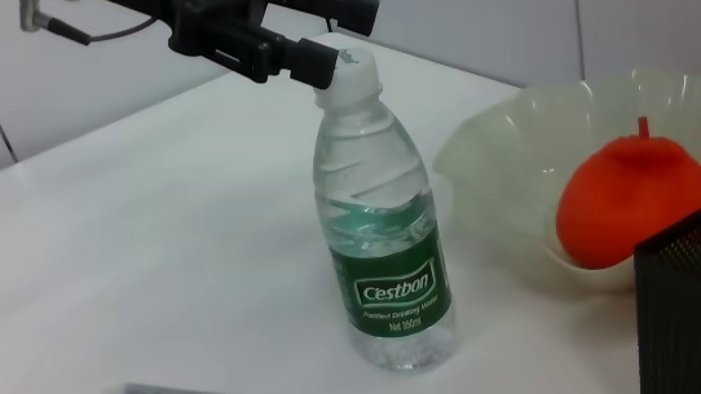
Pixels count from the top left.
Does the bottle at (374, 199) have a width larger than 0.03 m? yes
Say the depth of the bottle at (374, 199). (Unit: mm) approx. 384 mm
